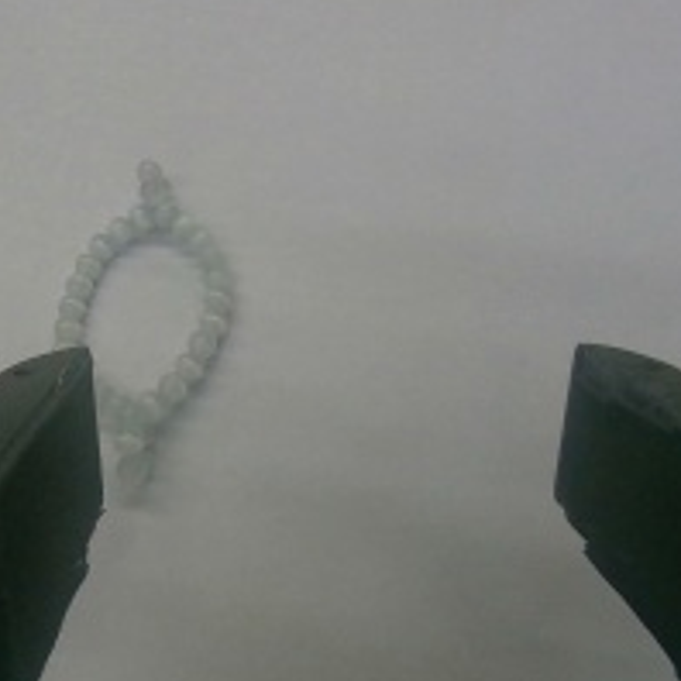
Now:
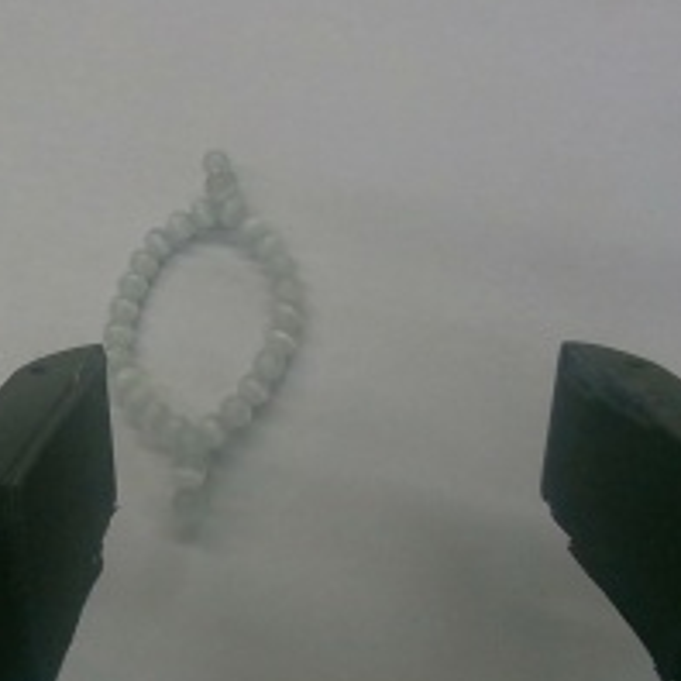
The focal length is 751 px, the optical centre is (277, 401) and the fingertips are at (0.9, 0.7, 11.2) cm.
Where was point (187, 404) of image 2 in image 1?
[129, 384]
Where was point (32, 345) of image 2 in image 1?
out of view
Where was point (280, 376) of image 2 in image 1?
[213, 354]
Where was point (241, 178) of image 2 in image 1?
[175, 185]
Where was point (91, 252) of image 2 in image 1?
[42, 263]
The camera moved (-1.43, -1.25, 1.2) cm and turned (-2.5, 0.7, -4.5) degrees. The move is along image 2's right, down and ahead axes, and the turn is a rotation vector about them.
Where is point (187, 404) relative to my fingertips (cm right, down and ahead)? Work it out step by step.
Same point in image 1: (129, 384)
Lens distortion: small
Without the rotation = (129, 384) rotated by (2.5, -0.7, 4.5) degrees = (122, 339)
Disparity in x = 122 - 187 = -65 px
Pixels from centre = 122 - 277 = -155 px
Depth = (focal length · move right - pixels from centre · move ahead) / disparity = (751 · (-1.43) - (-155) · 1.2) / (-65) = (-1073.93 - (-186)) / (-65) = -887.93 / (-65) = 13.7 cm
Right of the camera = (x - centre x) · depth / focal length = (187 - 277) · 13.7 / 751 = -1.6 cm
Down from the camera = (y - centre y) · depth / focal length = (404 - 401) · 13.7 / 751 = 0.1 cm
Offset = (right, down, depth) - fingertips = (-1.6, 0.1, 13.7) - (0.9, 0.7, 11.2) = (-2.5, -0.6, 2.5) cm
Between the fingers? no
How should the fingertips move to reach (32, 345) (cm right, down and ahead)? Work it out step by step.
Same point in image 1: out of view, so can't triangulate
Estimated depth ≈ 14.9 cm
Right of the camera = (x - centre x) · depth / focal length = (32 - 277) · 14.9 / 751 = -4.9 cm
Down from the camera = (y - centre y) · depth / focal length = (345 - 401) · 14.9 / 751 = -1.1 cm
Offset = (right, down, depth) - fingertips = (-4.9, -1.1, 14.9) - (0.9, 0.7, 11.2) = (-5.8, -1.8, 3.7) cm
Between the fingers? no
